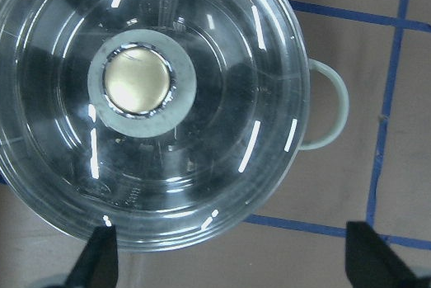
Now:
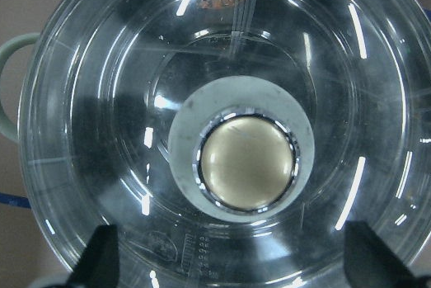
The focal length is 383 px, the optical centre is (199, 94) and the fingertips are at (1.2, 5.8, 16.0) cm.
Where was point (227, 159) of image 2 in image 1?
[123, 76]
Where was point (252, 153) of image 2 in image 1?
[142, 73]
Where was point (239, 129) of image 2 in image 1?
[132, 56]
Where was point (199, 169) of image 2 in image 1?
[103, 85]
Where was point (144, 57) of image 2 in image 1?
[87, 39]
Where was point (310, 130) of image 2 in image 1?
[192, 68]
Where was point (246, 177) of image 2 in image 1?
[136, 89]
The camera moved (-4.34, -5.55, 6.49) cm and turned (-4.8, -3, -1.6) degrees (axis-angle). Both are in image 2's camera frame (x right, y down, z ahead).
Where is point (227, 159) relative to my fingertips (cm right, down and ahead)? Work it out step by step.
Same point in image 1: (123, 76)
Lens distortion: small
Corrected for the turn = (123, 76) rotated by (4.8, 3, 1.6) degrees = (144, 42)
Parallax in y = 42 - 159 = -117 px
Pixels from centre = 42 - 94 = -52 px
Depth = (focal length * move down - pixels from centre * move ahead) / parallax = (383 * (-5.55) - (-52) * 6.49) / (-117) = (-2125.65 - (-337.48)) / (-117) = -1788.17 / (-117) = 15.3 cm
Right of the camera = (x - centre x) * depth / focal length = (227 - 199) * 15.3 / 383 = 1.1 cm
Down from the camera = (y - centre y) * depth / focal length = (159 - 94) * 15.3 / 383 = 2.6 cm
From the fingertips = (right, down, depth) - fingertips = (1.1, 2.6, 15.3) - (1.2, 5.8, 16.0) = (-0.1, -3.2, -0.7) cm
Between the fingers? no
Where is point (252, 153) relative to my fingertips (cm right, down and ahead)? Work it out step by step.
Same point in image 1: (142, 73)
Lens distortion: small
Corrected for the turn = (142, 73) rotated by (4.8, 3, 1.6) degrees = (163, 40)
Parallax in y = 40 - 153 = -113 px
Pixels from centre = 40 - 94 = -54 px
Depth = (focal length * move down - pixels from centre * move ahead) / parallax = (383 * (-5.55) - (-54) * 6.49) / (-113) = (-2125.65 - (-350.46)) / (-113) = -1775.19 / (-113) = 15.7 cm
Right of the camera = (x - centre x) * depth / focal length = (252 - 199) * 15.7 / 383 = 2.2 cm
Down from the camera = (y - centre y) * depth / focal length = (153 - 94) * 15.7 / 383 = 2.4 cm
From the fingertips = (right, down, depth) - fingertips = (2.2, 2.4, 15.7) - (1.2, 5.8, 16.0) = (1.0, -3.4, -0.3) cm
Between the fingers? no
